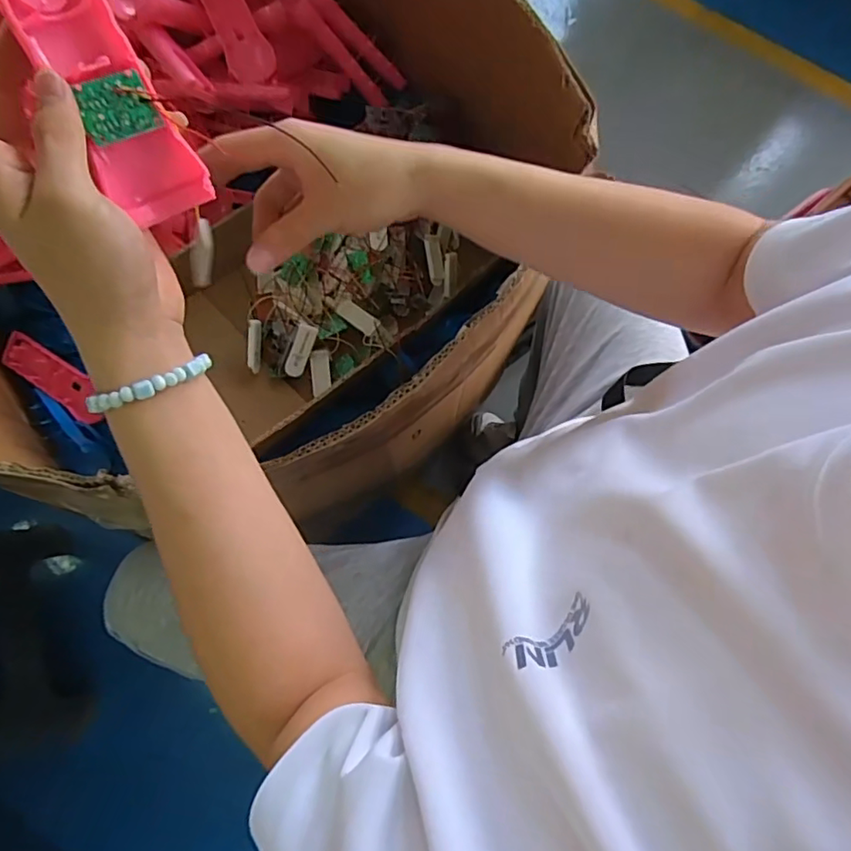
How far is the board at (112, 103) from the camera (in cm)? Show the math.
Opposite edges: (81, 117), (150, 94)
Actual size: about 3.4 cm
Size in pixels = sqrt((150 - 81)^2 + (117 - 94)^2) = 73 px
Focal length: about 580 px
Depth = focal length * actual size / size in pixels = 580 * 3.4 / 73 = 27.0 cm
